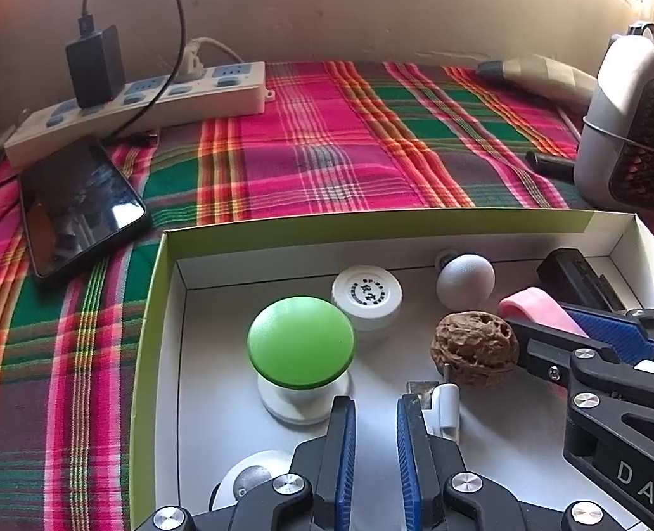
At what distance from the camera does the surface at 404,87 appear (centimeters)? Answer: 36.0 cm
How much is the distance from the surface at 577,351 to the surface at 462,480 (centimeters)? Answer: 6.1 cm
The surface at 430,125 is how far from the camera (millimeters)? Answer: 298 mm
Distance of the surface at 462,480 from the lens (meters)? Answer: 0.071 m
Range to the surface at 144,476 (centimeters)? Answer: 8.7 cm
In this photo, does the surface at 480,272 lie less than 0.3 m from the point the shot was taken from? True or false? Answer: True
